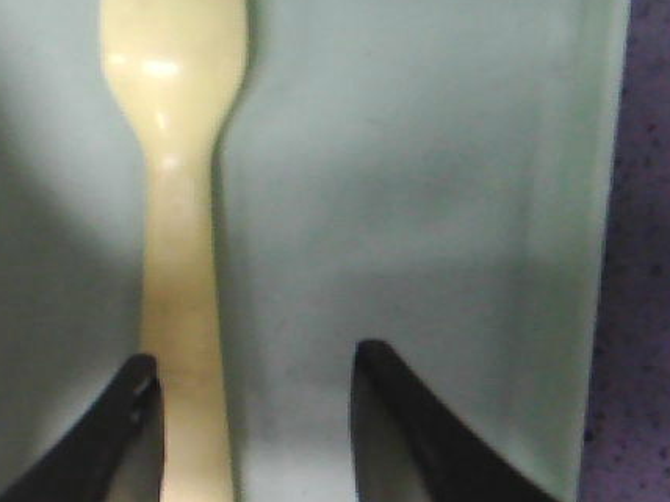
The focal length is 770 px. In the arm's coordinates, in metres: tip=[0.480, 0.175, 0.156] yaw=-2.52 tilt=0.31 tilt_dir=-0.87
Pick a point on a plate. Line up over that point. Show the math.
Plate: pixel (412, 177)
Spot straight below the gripper: (276, 354)
Gap right in the picture ≈ 0.027 m
Gap up in the picture ≈ 0.034 m
Picture right, in the arm's axes = (cos(yaw), sin(yaw)) = (cos(-2.52), sin(-2.52)) = (-0.813, -0.582)
Picture up, in the arm's axes = (-sin(yaw), cos(yaw)) = (0.582, -0.813)
Move = gap right × picture right + gap up × picture up = 0.027 × (-0.813, -0.582) + 0.034 × (0.582, -0.813) = (-0.002, -0.043) m
Goal = tip + move = (0.480, 0.175) + (-0.002, -0.043) = (0.478, 0.132) m
Length of the move = √((-0.002)² + (-0.043)²) = 0.043 m
Already lined up (within 0.02 m)? 0.043 ≥ 0.02, so no
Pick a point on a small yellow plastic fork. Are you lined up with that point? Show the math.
Small yellow plastic fork: pixel (172, 3)
Spot straight below the gripper: (276, 354)
Gap right in the picture ≈ -0.017 m
Gap up in the picture ≈ 0.065 m
Picture right, in the arm's axes = (cos(yaw), sin(yaw)) = (cos(-2.52), sin(-2.52)) = (-0.813, -0.582)
Picture up, in the arm's axes = (-sin(yaw), cos(yaw)) = (0.582, -0.813)
Move = gap right × picture right + gap up × picture up = -0.017 × (-0.813, -0.582) + 0.065 × (0.582, -0.813) = (0.052, -0.043) m
Goal = tip + move = (0.480, 0.175) + (0.052, -0.043) = (0.532, 0.132) m
Length of the move = √(0.052² + (-0.043)²) = 0.067 m
Lined up (within 0.02 m)? 0.067 ≥ 0.02, so no
